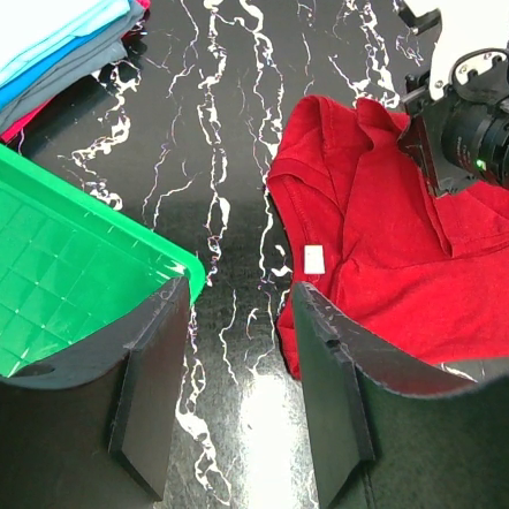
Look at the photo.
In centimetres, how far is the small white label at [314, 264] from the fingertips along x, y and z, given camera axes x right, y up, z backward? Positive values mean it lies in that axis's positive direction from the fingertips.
(6.5, -0.6, -26.1)
